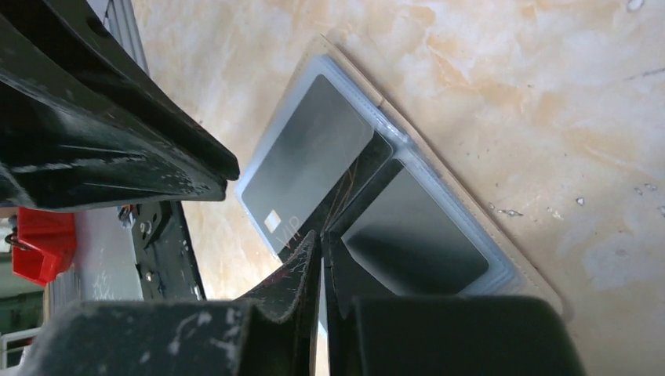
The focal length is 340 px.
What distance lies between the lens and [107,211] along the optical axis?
47.2cm

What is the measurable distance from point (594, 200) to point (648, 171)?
0.014 metres

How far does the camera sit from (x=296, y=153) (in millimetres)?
180

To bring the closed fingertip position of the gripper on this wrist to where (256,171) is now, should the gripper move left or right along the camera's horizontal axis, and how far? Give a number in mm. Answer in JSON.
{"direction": "left", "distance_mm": 43}

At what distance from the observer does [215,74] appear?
0.269 m

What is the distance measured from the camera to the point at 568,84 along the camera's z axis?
0.104 metres

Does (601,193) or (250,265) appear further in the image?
(250,265)

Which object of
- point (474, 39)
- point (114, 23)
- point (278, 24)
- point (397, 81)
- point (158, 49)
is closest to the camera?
point (474, 39)

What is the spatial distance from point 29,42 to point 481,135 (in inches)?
6.23

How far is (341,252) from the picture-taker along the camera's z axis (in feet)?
0.377

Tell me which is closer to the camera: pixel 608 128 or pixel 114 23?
pixel 608 128

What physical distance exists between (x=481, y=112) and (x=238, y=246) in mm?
181

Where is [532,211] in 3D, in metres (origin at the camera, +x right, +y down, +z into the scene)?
(0.066, 0.007, 0.111)

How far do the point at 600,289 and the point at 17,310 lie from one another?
23.175 ft

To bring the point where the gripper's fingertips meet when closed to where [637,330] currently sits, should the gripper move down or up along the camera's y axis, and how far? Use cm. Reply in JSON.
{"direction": "down", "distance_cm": 1.8}

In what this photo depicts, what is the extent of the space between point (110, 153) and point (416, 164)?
0.124 metres

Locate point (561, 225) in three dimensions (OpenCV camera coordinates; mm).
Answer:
(71, 11, 105)

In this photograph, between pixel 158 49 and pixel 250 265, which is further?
pixel 158 49

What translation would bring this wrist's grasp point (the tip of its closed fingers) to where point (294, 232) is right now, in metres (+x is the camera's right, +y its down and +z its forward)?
(-0.016, 0.002, 0.031)

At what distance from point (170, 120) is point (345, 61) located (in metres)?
0.086

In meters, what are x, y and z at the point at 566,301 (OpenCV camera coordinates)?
(0.072, 0.035, 0.104)

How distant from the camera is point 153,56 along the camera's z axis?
372mm

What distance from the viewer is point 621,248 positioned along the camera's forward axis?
0.095m

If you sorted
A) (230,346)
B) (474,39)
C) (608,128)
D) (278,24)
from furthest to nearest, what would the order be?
(278,24) → (474,39) → (608,128) → (230,346)

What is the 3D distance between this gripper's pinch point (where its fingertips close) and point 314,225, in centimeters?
2.2

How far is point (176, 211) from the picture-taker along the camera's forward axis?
12.32 inches

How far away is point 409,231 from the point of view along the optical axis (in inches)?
5.29
